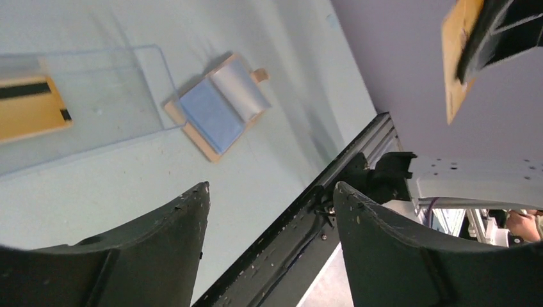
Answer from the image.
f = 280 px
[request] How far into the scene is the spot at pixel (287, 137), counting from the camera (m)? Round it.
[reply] About 0.51 m.
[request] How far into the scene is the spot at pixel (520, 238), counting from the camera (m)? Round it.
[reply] About 1.20 m.
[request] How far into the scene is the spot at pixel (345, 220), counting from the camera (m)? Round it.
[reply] About 0.12 m.
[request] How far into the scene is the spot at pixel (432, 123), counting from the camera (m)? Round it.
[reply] About 0.73 m.
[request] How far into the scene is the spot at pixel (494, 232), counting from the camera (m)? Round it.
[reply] About 1.22 m.
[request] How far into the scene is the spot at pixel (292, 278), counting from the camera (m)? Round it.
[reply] About 0.46 m.
